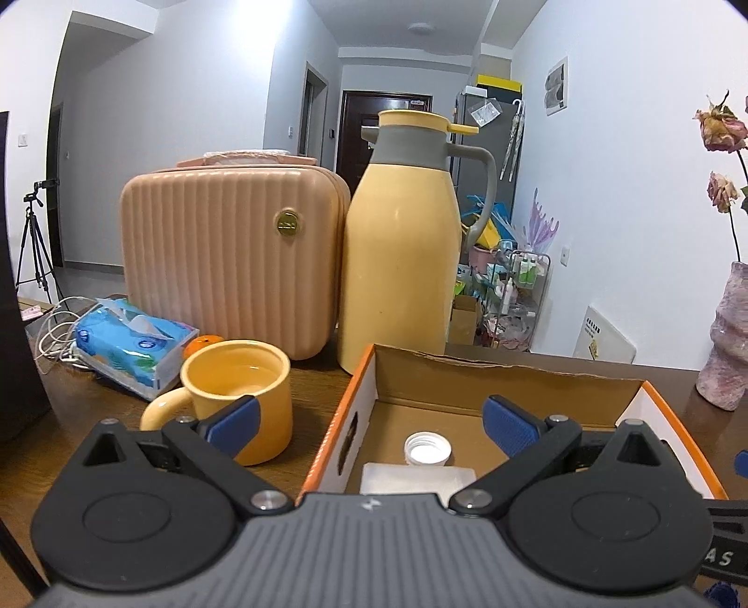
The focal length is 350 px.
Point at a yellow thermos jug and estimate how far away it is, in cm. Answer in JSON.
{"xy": [402, 243], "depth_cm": 35.4}
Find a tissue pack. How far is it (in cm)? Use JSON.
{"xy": [136, 346], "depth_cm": 30.4}
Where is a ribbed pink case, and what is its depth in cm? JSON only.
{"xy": [225, 262], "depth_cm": 37.2}
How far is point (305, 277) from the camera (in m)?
0.371
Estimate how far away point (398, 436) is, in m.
0.322
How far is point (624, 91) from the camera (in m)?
0.925
